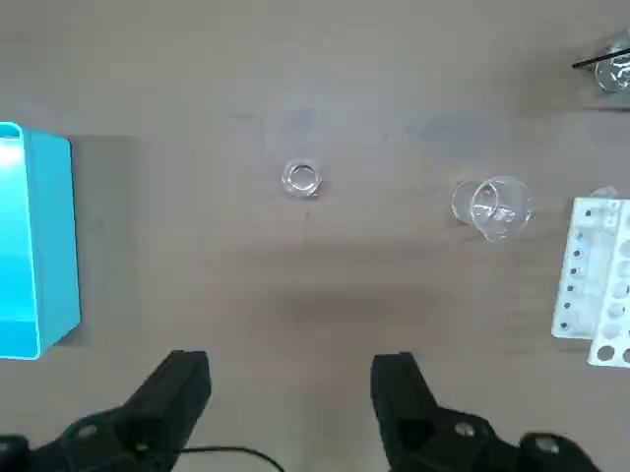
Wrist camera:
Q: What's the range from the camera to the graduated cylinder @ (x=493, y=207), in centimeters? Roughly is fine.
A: Maybe 57 cm.
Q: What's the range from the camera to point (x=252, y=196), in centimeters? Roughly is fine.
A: Maybe 58 cm.
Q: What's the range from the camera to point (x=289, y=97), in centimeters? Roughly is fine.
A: Maybe 55 cm.
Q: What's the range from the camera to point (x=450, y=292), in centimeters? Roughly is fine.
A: Maybe 60 cm.
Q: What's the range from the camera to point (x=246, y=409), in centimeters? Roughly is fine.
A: Maybe 65 cm.
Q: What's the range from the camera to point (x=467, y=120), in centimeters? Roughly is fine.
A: Maybe 55 cm.
